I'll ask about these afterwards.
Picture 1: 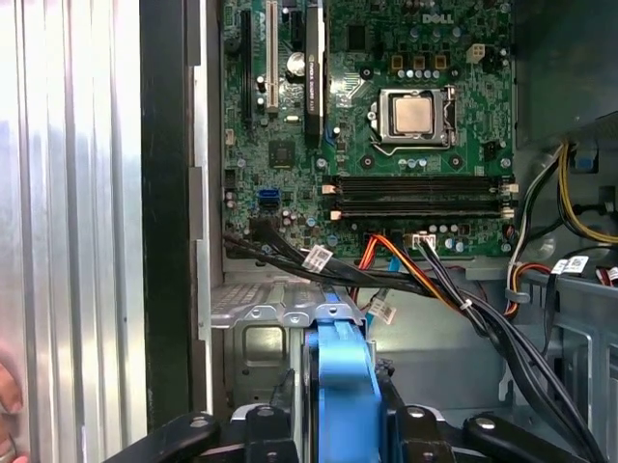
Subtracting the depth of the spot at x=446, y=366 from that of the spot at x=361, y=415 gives -0.22 m.
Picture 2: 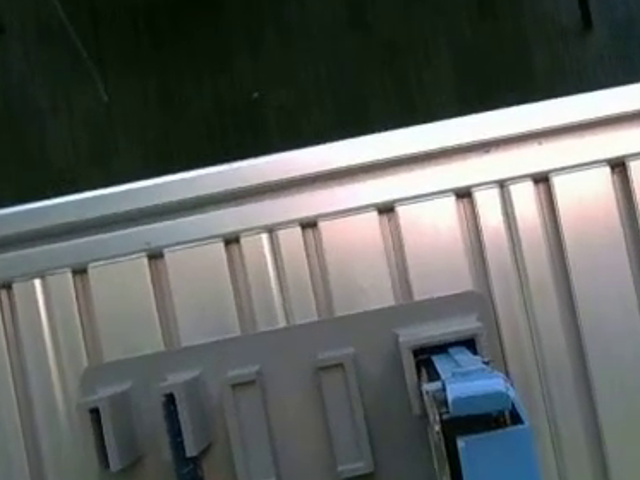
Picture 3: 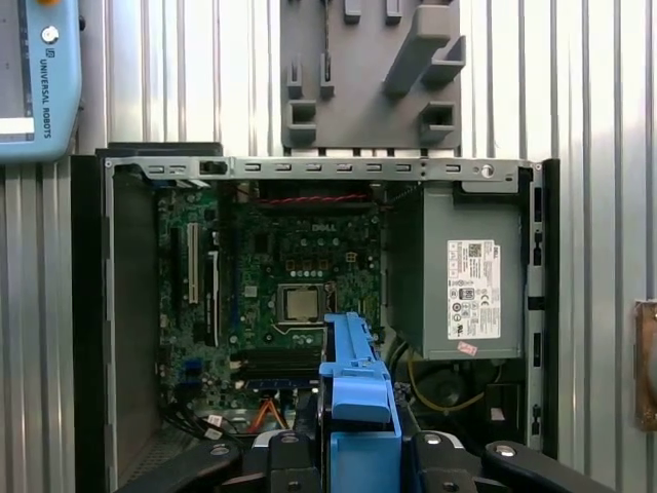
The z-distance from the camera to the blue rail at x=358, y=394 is 0.13 m.
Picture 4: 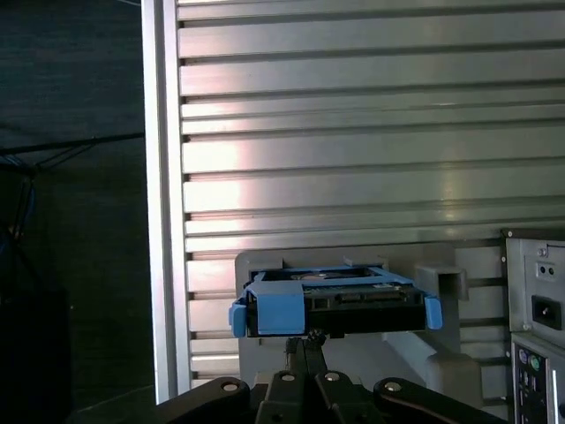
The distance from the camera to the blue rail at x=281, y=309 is 0.19 m.
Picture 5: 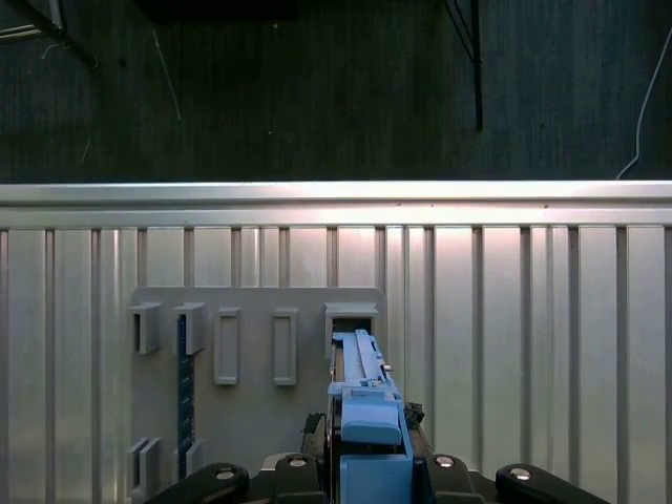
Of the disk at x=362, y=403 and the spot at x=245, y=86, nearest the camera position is the disk at x=362, y=403.
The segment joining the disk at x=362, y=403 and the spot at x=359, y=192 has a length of 0.23 m.
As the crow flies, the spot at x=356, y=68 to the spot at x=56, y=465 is 1.12 m.
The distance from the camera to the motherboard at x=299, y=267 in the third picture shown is 0.45 m.
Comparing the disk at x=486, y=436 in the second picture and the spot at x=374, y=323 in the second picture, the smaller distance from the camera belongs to the disk at x=486, y=436 in the second picture.
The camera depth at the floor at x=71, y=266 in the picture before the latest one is 1.17 m.
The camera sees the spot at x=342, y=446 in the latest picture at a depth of 0.13 m.
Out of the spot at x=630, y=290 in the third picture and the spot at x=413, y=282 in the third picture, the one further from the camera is the spot at x=630, y=290 in the third picture.
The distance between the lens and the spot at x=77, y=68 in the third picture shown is 0.41 m.
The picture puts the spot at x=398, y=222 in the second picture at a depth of 0.34 m.
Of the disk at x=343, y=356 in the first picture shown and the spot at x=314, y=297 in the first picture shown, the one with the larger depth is the spot at x=314, y=297 in the first picture shown.
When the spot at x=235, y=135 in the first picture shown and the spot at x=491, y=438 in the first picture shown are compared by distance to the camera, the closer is the spot at x=491, y=438 in the first picture shown.
